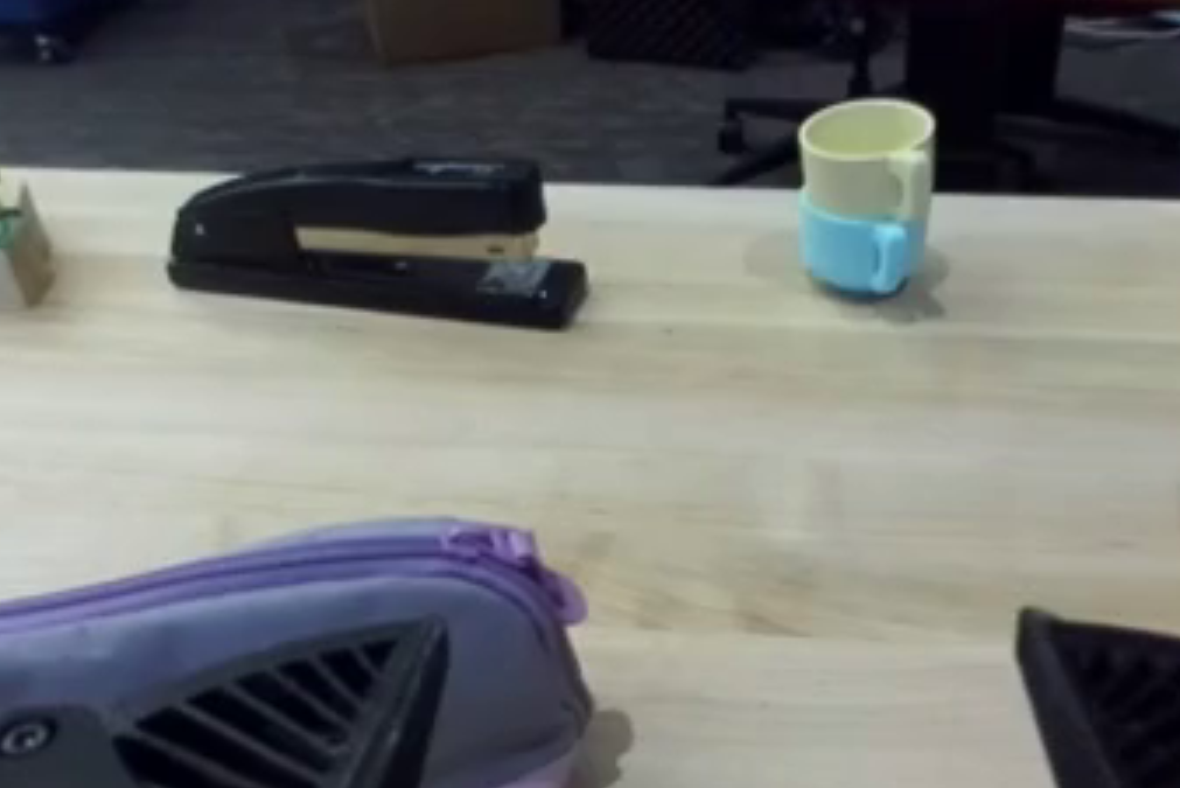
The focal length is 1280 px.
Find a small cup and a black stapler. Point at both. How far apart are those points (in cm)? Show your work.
Small cup: at (859, 250), depth ≈ 53.4 cm
Black stapler: at (400, 239), depth ≈ 53.8 cm
Gap in the image plane ≈ 19.2 cm
Depth gap = 53.8 - 53.4 = 0.4 cm
Straight-line distance = √(gap in the image plane² + depth gap²) = √(19.2² + 0.4²) = 19.2 cm
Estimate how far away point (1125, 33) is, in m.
3.164
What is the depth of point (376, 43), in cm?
318.6
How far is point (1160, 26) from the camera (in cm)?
317.3
